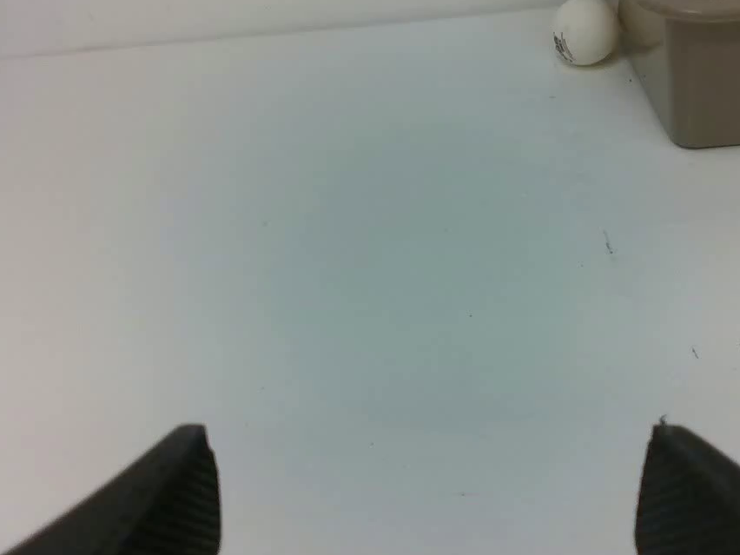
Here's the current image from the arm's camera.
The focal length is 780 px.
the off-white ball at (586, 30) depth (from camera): 46 cm
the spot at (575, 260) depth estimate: 35 cm
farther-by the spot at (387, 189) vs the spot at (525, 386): 11 cm
